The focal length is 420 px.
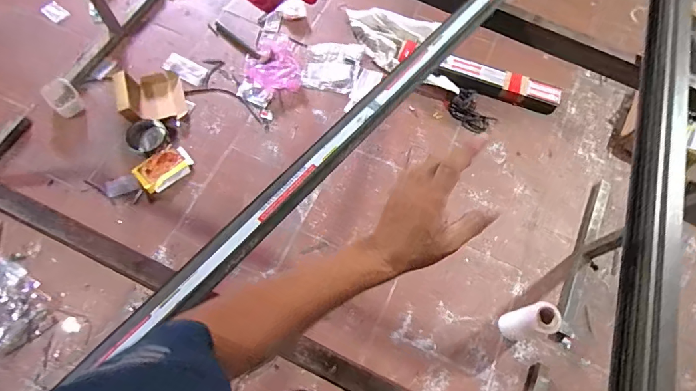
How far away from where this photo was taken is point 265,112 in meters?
1.686

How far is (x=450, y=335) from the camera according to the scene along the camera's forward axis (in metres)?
1.410

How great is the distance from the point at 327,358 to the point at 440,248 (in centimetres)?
26.4

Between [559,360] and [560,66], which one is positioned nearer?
[559,360]

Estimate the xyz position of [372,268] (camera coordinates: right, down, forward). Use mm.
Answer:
(26, 78, 445)

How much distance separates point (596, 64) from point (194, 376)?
0.943 meters

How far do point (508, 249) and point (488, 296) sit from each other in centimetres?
19.6

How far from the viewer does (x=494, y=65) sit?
190.7cm

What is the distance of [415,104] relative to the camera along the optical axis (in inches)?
70.60

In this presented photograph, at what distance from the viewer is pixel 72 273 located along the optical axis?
137.0 centimetres

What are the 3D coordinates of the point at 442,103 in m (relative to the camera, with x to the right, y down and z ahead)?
(0.400, -0.391, 1.771)

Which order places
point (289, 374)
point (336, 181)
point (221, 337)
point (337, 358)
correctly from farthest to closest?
point (336, 181)
point (289, 374)
point (337, 358)
point (221, 337)

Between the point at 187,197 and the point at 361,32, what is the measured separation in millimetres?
1041

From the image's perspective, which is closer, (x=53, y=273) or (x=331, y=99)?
(x=53, y=273)

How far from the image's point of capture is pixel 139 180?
1517 millimetres

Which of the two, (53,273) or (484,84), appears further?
(484,84)

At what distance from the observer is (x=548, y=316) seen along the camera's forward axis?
1217 millimetres

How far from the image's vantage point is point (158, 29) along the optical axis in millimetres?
1809

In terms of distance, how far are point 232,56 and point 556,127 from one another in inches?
55.30

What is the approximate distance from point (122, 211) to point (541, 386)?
152.3 centimetres

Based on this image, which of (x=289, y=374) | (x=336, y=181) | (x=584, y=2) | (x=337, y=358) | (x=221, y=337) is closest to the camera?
(x=221, y=337)

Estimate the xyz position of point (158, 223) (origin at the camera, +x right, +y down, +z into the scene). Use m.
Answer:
(-0.683, 0.100, 1.504)

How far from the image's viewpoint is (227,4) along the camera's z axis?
1960 mm
